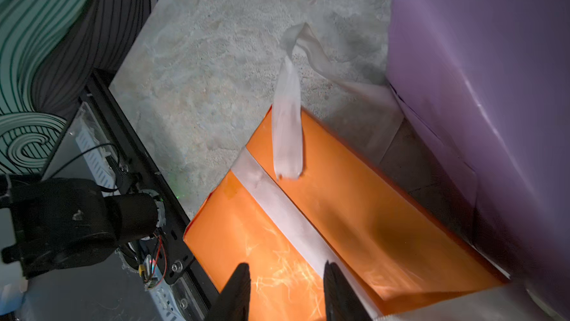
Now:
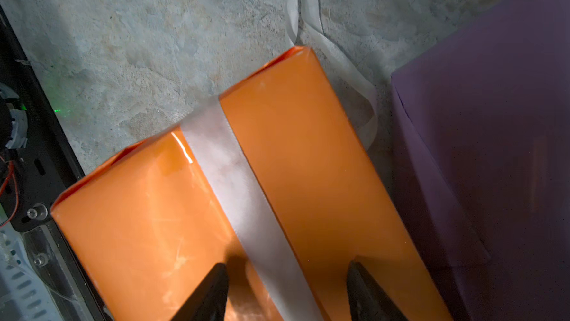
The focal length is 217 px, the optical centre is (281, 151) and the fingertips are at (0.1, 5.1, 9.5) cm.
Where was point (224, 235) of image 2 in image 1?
[268, 226]
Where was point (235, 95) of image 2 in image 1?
[252, 140]
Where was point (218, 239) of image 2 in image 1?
[265, 230]
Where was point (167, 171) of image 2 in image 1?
[230, 196]
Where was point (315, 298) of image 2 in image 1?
[340, 259]
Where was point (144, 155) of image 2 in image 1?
[217, 192]
